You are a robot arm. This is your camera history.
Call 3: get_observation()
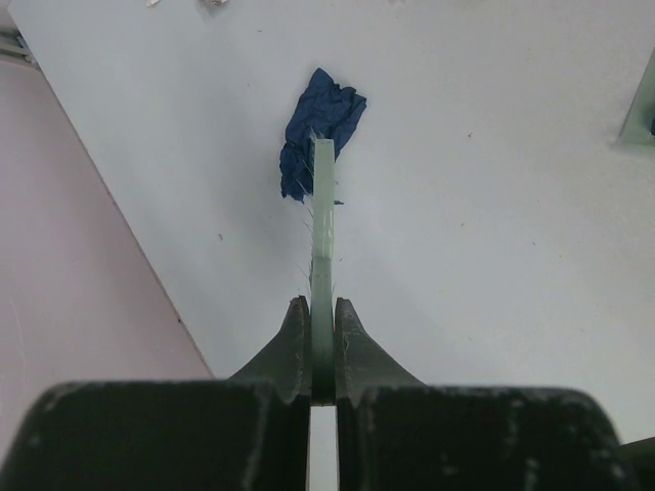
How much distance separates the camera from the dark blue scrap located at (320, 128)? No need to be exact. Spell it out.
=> Three hundred fifty-one millimetres.
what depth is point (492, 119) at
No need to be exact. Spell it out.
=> Three hundred eleven millimetres.
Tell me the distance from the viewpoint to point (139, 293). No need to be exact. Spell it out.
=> Four hundred ninety-eight millimetres.
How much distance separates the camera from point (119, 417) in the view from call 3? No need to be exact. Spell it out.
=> Forty-one millimetres.
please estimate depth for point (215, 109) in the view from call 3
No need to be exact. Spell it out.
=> Three hundred ninety-eight millimetres.
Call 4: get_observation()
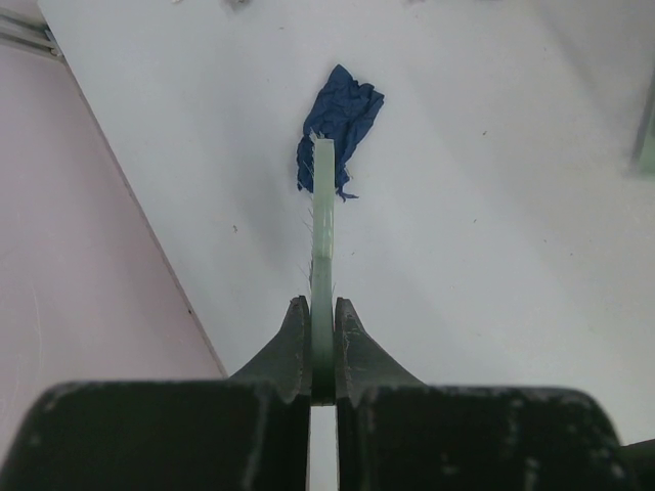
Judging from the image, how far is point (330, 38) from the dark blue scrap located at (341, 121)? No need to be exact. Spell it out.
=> Seventy-seven millimetres.
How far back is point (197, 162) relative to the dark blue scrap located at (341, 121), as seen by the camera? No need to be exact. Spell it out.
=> Seventy-nine millimetres.
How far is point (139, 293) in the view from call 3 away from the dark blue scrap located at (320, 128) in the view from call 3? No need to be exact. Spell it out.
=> Three hundred eighteen millimetres.
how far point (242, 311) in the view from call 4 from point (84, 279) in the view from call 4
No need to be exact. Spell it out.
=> One hundred seventy-six millimetres.
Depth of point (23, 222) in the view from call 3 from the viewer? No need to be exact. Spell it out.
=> Four hundred twenty-three millimetres.
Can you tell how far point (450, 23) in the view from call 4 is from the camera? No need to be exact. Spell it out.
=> Three hundred twenty-one millimetres.
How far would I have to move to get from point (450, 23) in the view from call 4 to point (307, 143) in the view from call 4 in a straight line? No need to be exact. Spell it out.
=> One hundred fifty-six millimetres.
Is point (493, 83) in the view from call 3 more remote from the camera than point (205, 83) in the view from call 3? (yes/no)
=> No.
